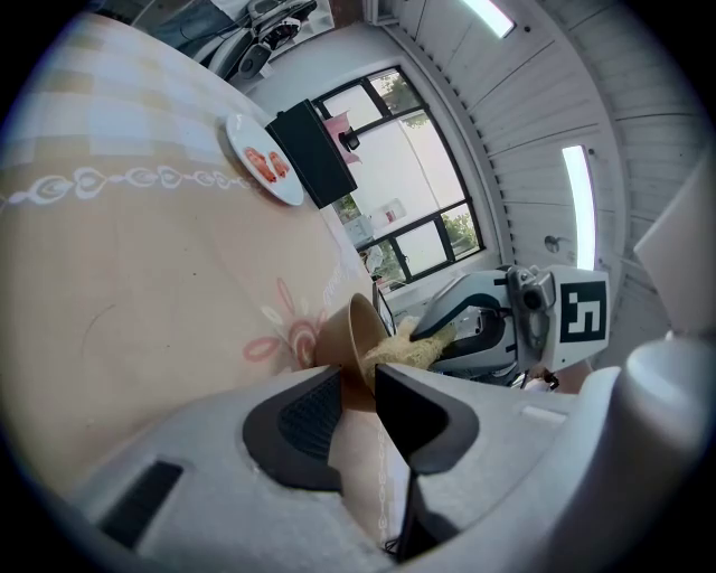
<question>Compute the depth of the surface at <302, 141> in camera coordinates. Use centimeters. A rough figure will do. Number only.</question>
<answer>26</answer>
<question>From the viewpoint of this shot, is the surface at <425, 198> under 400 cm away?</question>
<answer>Yes.</answer>
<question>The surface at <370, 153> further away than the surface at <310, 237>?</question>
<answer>Yes.</answer>
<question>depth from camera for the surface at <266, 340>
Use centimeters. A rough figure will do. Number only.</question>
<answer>10</answer>
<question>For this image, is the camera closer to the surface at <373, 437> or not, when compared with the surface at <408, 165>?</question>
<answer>Yes.</answer>
